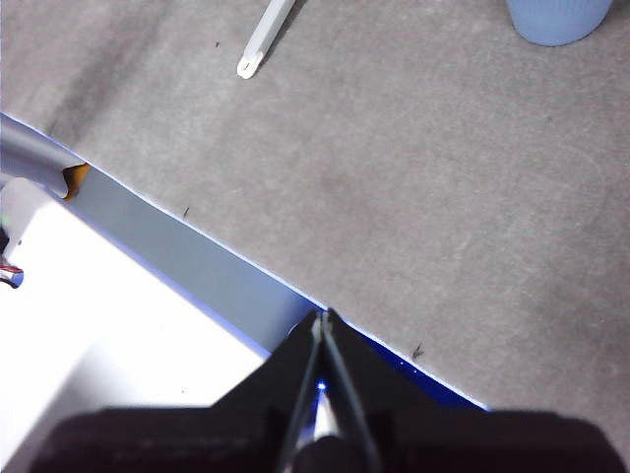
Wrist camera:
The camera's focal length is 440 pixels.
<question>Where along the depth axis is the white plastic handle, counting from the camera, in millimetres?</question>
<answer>The depth at the white plastic handle is 372 millimeters.</answer>
